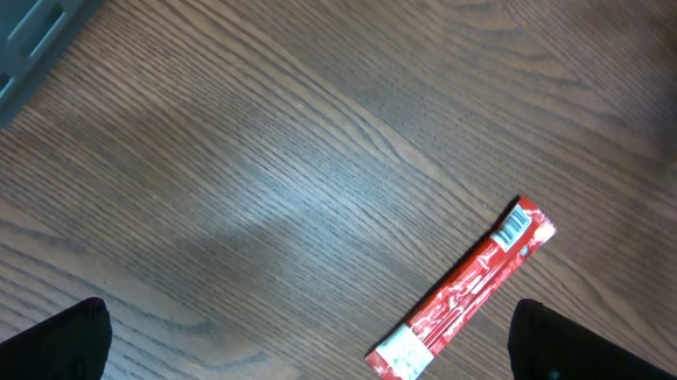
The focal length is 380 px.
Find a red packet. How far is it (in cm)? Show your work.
Pixel: (413, 344)
Edges: (444, 279), (476, 310)
Span in the image = sqrt((476 - 444)^2 + (310 - 279)^2) = 45 px
True span ≈ 2.9 cm
Distance from the camera = focal length * true span / span in the image = 380 * 2.9 / 45 = 24.5 cm
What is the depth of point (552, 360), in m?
0.073
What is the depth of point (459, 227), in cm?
25.8
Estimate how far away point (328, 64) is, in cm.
24.0
